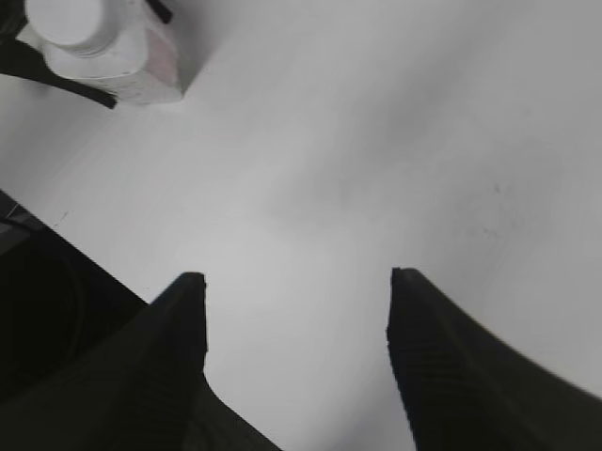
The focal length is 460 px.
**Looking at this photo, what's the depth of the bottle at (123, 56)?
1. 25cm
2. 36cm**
1.

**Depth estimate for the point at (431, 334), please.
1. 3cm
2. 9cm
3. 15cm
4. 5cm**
2.

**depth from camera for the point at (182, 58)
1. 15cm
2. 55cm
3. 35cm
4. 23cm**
3.

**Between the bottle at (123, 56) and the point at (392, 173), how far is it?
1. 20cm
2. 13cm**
1.

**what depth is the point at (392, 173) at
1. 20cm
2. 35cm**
2.

